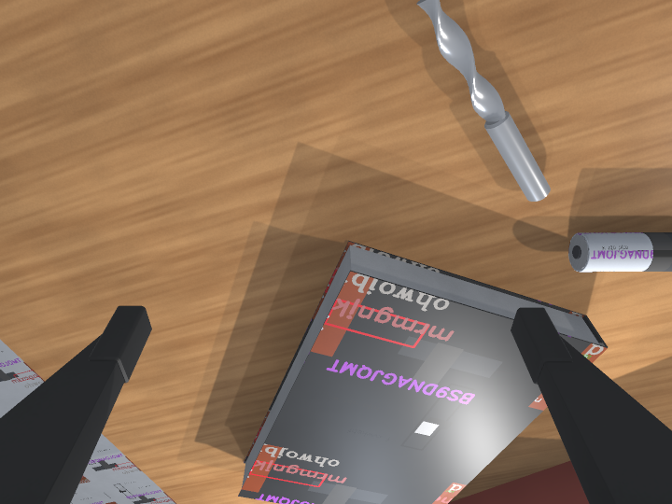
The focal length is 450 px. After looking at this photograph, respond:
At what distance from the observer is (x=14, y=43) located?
192 millimetres

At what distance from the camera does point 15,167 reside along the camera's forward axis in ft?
0.736

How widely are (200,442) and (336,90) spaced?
0.293 metres

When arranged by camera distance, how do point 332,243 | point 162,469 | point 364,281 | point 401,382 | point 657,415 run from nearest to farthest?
point 364,281 → point 332,243 → point 401,382 → point 657,415 → point 162,469

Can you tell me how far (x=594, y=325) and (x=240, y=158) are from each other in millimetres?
240

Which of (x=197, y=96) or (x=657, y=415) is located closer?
(x=197, y=96)

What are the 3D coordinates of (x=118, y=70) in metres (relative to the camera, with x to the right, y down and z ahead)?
(-0.095, -0.079, 0.199)

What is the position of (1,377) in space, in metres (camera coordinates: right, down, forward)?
(-1.057, 0.397, 1.433)

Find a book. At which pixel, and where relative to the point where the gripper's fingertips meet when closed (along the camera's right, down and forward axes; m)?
[399, 387], offset (0.041, 0.066, 0.156)

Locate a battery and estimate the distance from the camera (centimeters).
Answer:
[621,252], 23.3 centimeters

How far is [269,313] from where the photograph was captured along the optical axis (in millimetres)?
281

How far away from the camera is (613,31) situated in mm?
191

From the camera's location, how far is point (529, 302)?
27.4cm

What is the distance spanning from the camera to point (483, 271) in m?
0.264

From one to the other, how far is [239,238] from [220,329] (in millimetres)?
72

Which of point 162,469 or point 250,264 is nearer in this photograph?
point 250,264

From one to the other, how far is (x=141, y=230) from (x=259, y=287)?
72 mm

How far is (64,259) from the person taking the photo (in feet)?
0.841

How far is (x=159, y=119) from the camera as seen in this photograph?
0.693 ft
